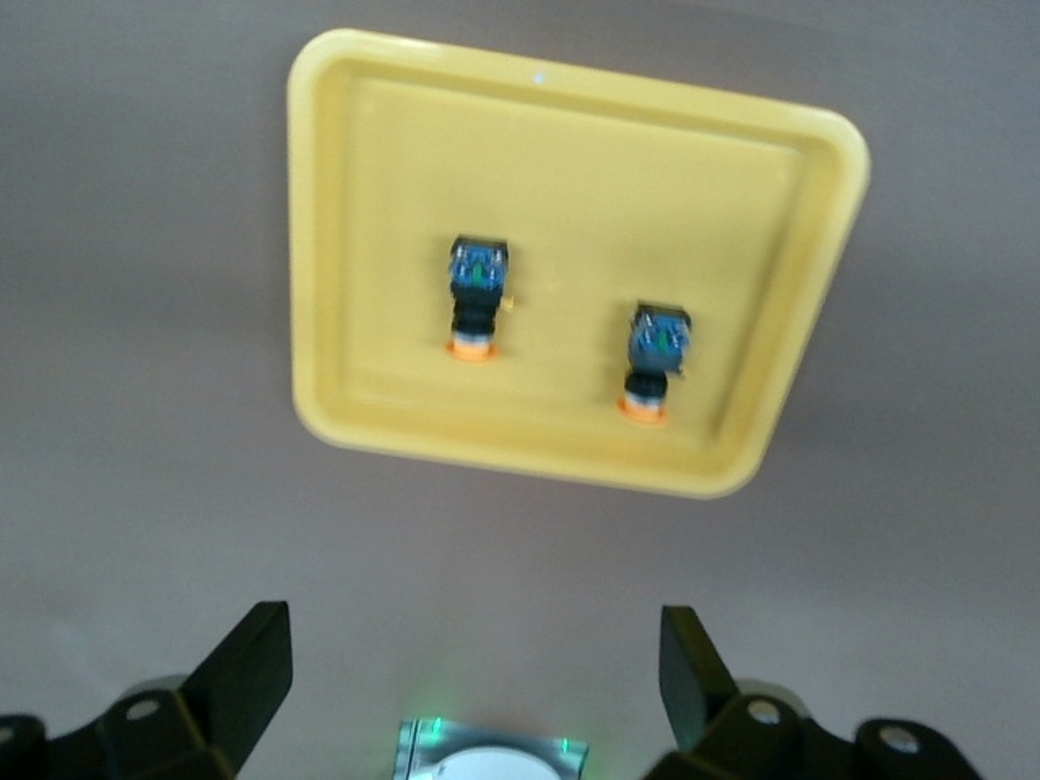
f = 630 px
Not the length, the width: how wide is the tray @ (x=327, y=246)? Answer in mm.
Roughly 334 millimeters
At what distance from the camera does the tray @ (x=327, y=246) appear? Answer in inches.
Roughly 15.9 inches
